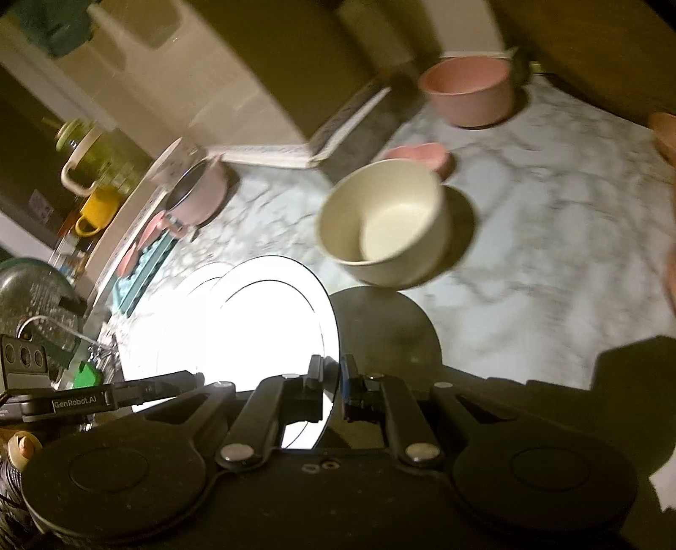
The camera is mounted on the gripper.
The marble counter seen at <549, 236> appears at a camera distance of 21.1 cm.
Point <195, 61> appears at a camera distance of 26.4 cm.
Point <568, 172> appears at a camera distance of 22.0 cm.
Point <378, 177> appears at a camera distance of 27.9 cm.
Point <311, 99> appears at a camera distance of 29.9 cm.
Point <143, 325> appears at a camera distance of 50.2 cm.
